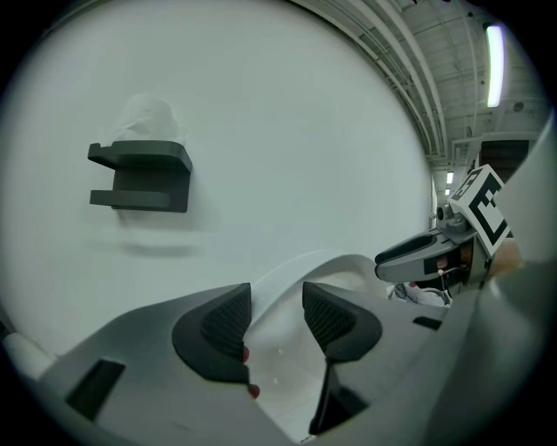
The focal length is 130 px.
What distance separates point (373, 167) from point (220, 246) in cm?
67.0

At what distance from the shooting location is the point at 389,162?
22.81 inches

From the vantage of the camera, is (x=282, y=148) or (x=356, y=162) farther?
(x=356, y=162)

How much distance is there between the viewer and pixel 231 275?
271mm

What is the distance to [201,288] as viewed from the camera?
0.800ft

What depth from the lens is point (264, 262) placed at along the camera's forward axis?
0.301 metres

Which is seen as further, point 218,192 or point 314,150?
point 314,150

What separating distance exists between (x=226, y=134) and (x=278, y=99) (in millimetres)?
186

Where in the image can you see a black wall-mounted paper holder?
(140, 177)

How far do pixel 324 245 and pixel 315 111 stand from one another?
0.422 meters

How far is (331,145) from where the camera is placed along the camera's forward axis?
36.4 centimetres

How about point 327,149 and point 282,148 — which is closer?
point 282,148

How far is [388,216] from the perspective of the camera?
0.590 meters

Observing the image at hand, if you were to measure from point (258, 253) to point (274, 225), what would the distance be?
0.077 m

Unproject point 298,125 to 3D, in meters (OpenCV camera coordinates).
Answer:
(0.059, -0.259, 0.309)

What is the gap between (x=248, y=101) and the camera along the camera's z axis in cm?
24.7

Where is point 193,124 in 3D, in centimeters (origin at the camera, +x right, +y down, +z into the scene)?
(-17.0, -19.9, 20.7)

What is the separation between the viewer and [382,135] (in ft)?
1.787

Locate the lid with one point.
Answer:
(348, 259)
